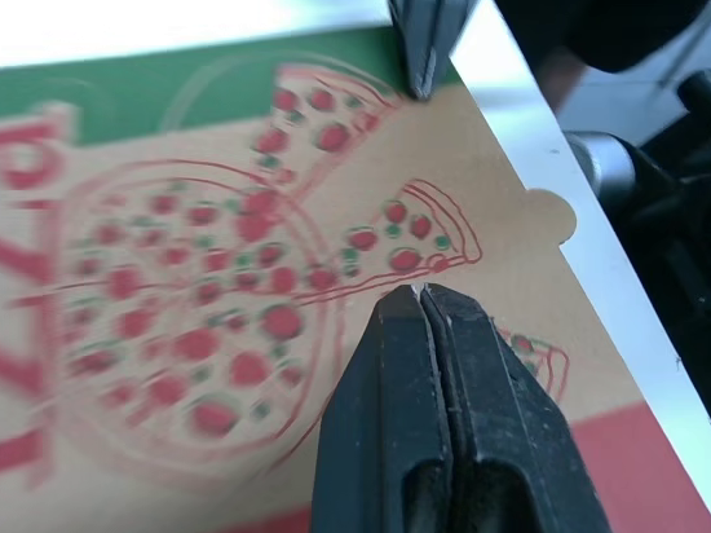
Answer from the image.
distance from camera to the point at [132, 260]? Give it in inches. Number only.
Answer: 4.8
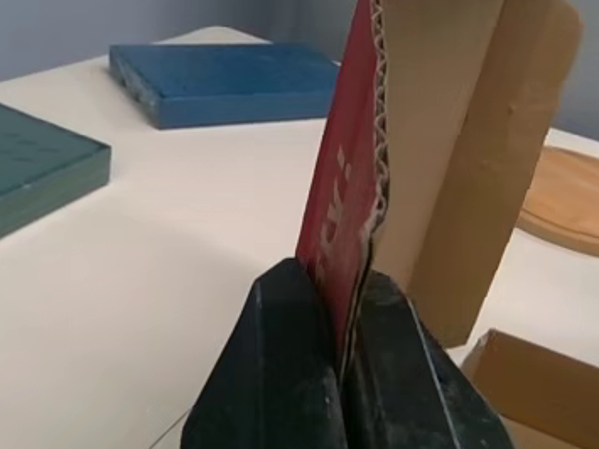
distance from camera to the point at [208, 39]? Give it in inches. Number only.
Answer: 31.7
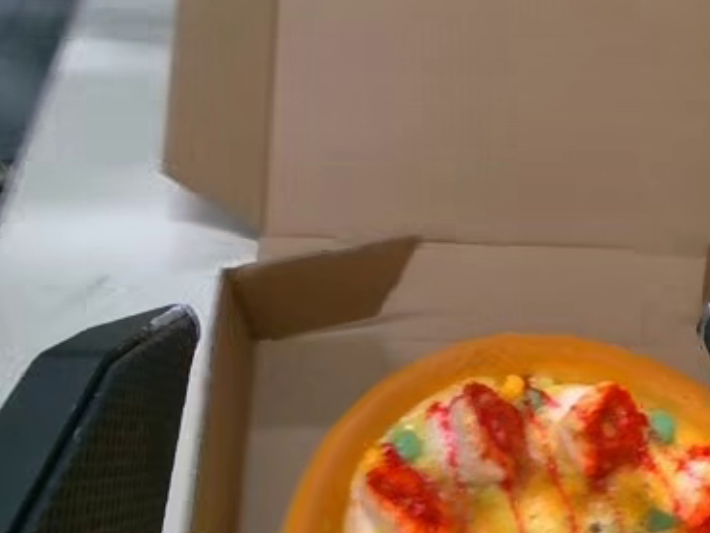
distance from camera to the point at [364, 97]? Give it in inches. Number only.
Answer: 12.4
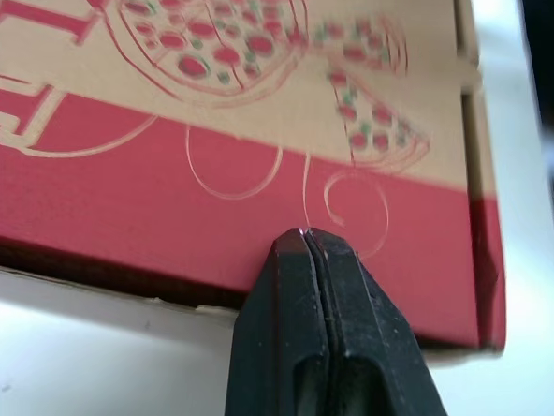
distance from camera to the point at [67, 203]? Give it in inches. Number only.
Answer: 3.7
